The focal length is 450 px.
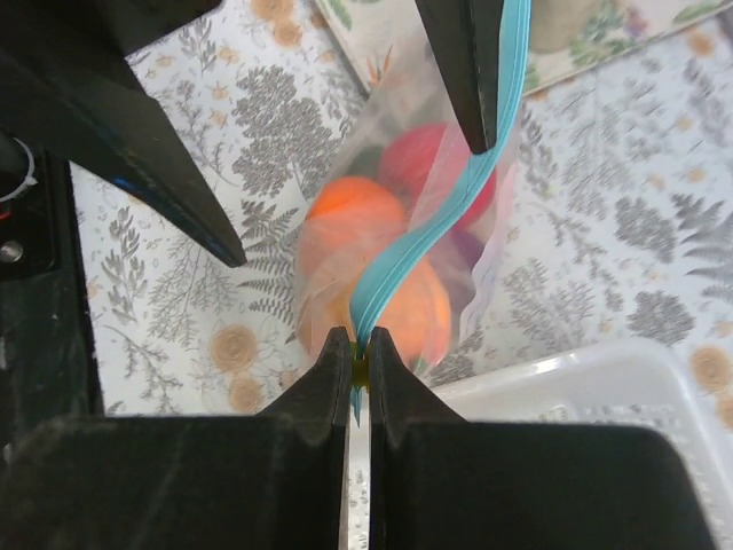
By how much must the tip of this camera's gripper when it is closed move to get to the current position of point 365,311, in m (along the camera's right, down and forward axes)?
(0.001, -0.010, -0.011)

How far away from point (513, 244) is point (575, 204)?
3.05 inches

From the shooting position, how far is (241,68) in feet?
1.496

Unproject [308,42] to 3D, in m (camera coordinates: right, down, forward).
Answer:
(-0.061, -0.247, 0.467)

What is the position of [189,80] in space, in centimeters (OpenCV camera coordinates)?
(-17.9, -20.1, 44.9)

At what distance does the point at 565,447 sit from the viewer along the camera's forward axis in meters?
0.033

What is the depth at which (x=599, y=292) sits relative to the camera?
0.415m

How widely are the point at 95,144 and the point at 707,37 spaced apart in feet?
2.066

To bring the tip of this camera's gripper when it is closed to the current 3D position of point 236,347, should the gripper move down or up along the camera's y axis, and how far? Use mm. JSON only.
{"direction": "down", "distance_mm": 39}

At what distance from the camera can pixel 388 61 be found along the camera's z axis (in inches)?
18.09

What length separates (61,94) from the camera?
0.324ft

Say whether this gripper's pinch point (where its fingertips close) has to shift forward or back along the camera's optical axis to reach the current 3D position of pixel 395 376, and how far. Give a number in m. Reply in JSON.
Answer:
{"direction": "back", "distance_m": 0.050}

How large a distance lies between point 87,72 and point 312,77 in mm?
377

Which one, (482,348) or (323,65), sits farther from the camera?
(323,65)

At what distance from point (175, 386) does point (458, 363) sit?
24.3cm

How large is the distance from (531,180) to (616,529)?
1.476ft

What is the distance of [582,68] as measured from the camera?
1.536 feet

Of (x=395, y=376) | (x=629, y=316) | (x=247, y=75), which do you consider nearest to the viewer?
(x=395, y=376)

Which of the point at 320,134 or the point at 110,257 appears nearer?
the point at 110,257

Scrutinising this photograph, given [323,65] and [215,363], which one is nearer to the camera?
[215,363]

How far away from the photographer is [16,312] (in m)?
0.388

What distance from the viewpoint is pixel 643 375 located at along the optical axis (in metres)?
0.308

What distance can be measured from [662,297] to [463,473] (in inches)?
18.52

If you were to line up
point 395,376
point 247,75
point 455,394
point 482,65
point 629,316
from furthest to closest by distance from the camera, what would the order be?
point 247,75
point 629,316
point 455,394
point 482,65
point 395,376

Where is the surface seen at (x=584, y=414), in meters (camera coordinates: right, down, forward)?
(0.188, 0.116, 0.386)

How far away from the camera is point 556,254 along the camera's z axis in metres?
0.422

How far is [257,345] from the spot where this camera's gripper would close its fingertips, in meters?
0.261
